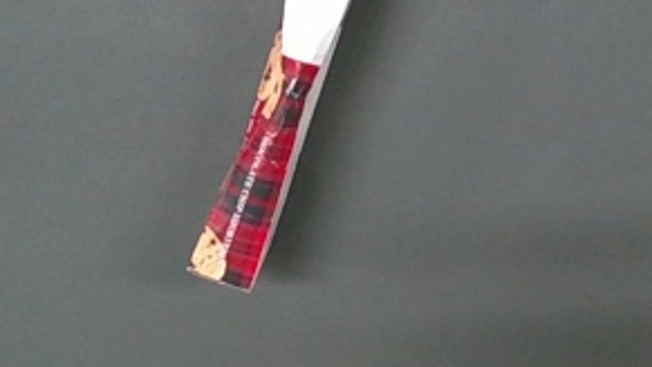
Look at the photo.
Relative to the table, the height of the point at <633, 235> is 0.0 centimetres.
